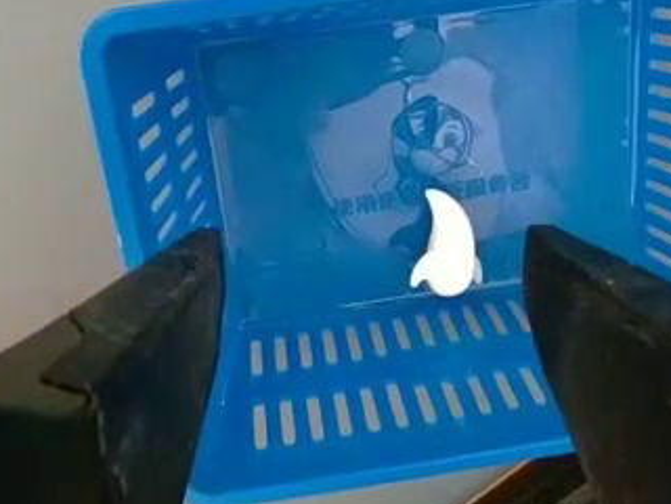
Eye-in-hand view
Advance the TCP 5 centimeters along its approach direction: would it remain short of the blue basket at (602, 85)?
Yes
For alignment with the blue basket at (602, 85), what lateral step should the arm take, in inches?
right: 2.9
